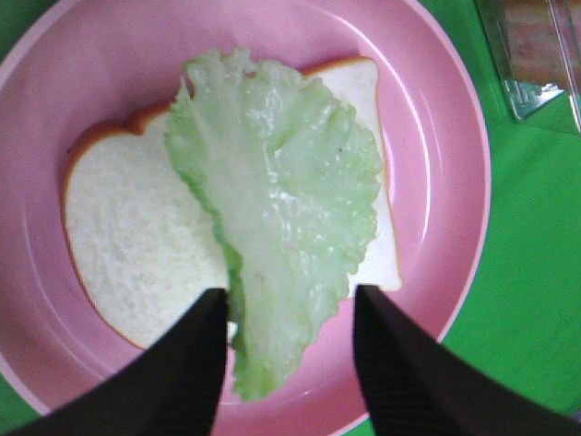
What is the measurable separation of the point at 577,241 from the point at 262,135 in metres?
0.26

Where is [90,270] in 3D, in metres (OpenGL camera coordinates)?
(-0.071, -0.018, -0.163)

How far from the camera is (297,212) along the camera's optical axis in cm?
12.8

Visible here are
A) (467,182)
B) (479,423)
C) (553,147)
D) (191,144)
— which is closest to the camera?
(479,423)

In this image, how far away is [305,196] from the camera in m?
0.13

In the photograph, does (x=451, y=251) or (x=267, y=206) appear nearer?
(x=267, y=206)

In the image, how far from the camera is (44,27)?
0.13 m

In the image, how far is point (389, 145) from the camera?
0.690 ft

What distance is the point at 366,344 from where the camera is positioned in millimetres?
107

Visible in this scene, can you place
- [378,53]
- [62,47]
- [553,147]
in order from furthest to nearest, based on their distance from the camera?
[553,147], [378,53], [62,47]

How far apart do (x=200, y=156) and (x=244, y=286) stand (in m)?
0.04

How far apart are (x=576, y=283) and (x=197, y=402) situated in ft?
0.95

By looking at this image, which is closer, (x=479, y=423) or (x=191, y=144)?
(x=479, y=423)

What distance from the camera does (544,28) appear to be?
0.20m

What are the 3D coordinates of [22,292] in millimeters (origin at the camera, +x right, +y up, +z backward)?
(-93, -26, -161)

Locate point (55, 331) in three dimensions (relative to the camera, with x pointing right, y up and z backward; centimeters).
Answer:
(-8.6, -4.2, -17.0)

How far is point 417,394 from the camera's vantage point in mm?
74

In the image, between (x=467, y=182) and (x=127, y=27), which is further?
(x=467, y=182)

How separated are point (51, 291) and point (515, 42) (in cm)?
23.1

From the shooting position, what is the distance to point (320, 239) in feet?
0.44

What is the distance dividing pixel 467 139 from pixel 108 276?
0.526 ft

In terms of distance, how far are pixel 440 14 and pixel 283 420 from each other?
8.03 inches

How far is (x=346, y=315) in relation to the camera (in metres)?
0.23
